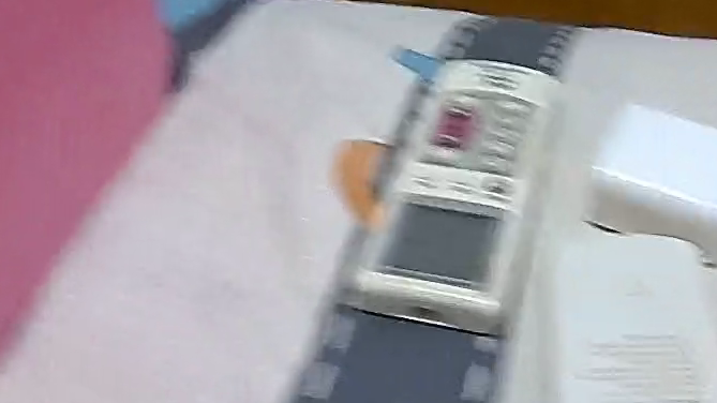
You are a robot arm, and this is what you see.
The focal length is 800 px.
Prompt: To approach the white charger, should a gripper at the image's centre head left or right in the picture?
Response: Right.

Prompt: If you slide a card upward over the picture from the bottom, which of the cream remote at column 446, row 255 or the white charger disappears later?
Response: The white charger.

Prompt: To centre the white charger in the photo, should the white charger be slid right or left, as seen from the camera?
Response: Left.

